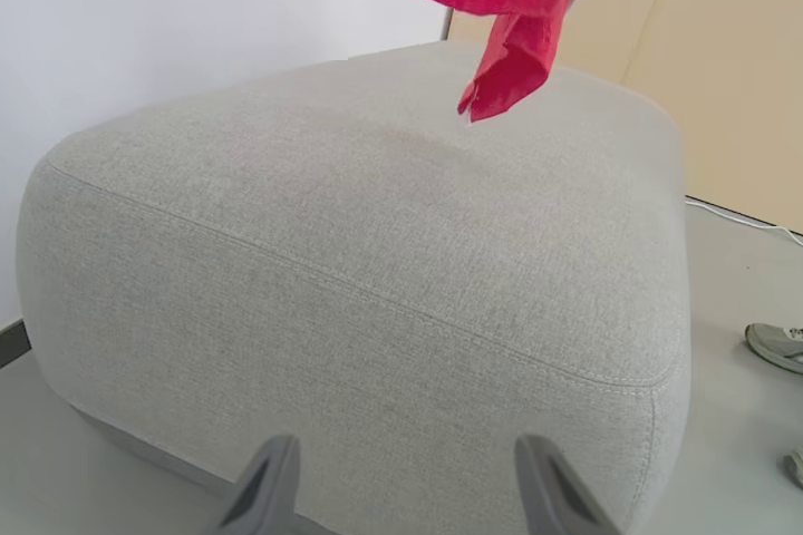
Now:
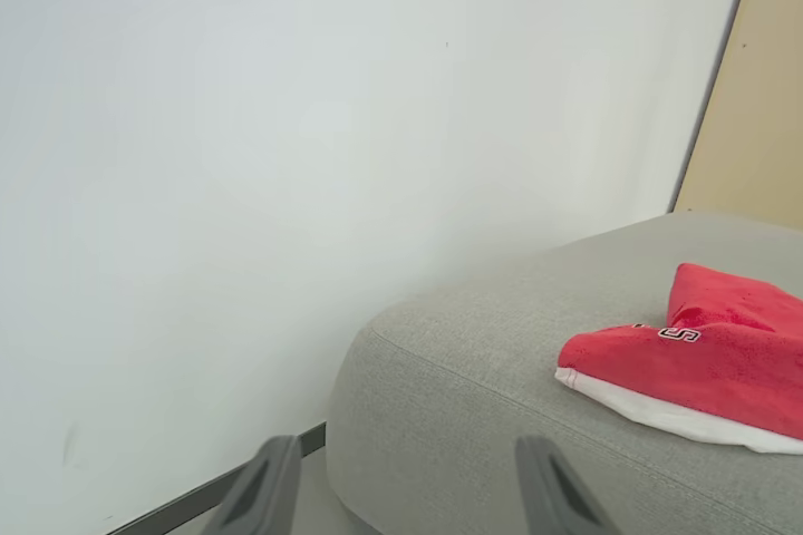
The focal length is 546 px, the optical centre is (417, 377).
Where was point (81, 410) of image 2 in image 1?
out of view
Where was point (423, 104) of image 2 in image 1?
out of view
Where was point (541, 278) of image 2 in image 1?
[282, 94]
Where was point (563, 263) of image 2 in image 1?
[312, 80]
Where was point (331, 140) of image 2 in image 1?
out of view
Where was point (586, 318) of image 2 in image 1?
[332, 138]
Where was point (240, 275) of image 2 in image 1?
out of view
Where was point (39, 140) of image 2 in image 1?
out of view
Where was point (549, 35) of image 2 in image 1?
out of view
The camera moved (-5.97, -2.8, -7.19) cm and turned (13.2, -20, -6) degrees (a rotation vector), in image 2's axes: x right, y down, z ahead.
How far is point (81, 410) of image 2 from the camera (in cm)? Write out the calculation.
In image 1: out of view, so can't triangulate
Depth by eye ≈ 57.7 cm
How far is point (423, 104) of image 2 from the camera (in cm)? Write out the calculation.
In image 1: out of view, so can't triangulate
Depth by eye ≈ 74.7 cm
